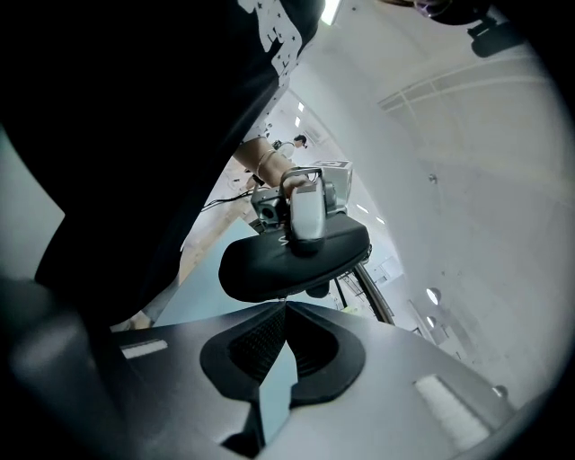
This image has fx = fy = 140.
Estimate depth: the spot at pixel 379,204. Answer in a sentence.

The spot at pixel 379,204 sits 3.3 m from the camera.

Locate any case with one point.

296,256

